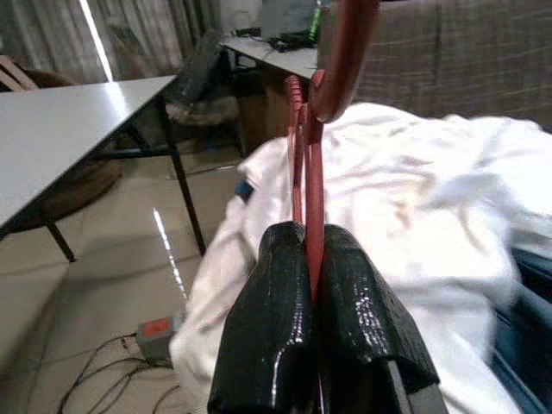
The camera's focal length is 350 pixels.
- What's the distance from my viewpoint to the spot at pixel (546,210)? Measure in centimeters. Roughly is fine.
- The spot at pixel (546,210) appears at a camera distance of 22 centimeters.
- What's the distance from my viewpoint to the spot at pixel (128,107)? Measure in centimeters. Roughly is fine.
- The spot at pixel (128,107) appears at a camera distance of 83 centimeters.
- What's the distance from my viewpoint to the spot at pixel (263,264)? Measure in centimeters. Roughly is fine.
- The spot at pixel (263,264) appears at a camera distance of 7 centimeters.
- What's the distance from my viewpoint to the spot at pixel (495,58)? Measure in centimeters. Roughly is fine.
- The spot at pixel (495,58) appears at a camera distance of 48 centimeters.
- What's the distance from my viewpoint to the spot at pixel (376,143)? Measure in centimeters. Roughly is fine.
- The spot at pixel (376,143) appears at a camera distance of 29 centimeters.
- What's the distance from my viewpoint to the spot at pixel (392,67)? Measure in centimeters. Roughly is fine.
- The spot at pixel (392,67) appears at a camera distance of 53 centimeters.
